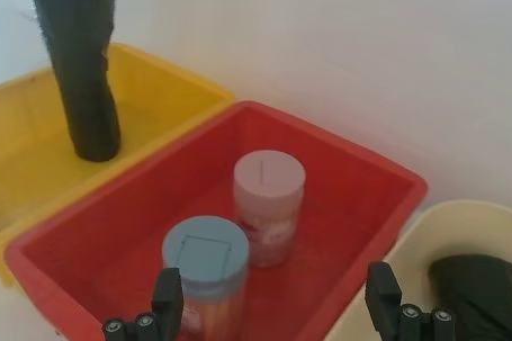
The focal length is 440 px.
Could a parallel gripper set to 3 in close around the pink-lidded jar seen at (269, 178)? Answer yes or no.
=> yes
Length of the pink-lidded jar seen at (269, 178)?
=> 3.5 in
